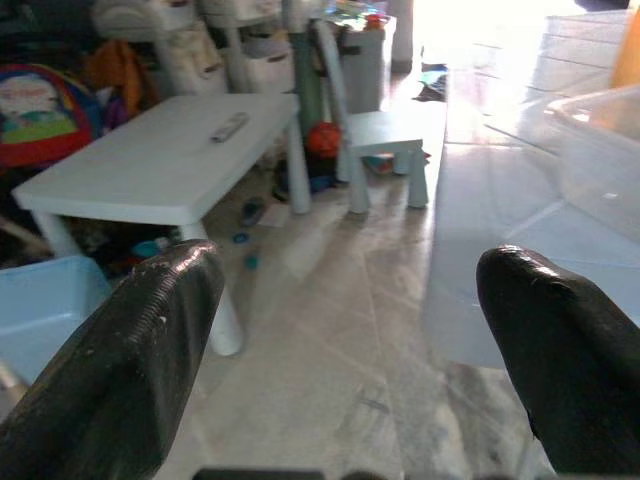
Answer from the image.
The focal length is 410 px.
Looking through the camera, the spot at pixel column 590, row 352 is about 6.2 cm away.
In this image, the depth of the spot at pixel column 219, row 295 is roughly 10.0 cm.
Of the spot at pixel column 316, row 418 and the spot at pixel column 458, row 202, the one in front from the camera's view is the spot at pixel column 458, row 202.
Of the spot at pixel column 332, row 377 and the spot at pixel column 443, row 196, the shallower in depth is the spot at pixel column 443, row 196.
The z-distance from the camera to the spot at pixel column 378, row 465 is 79.6 cm.
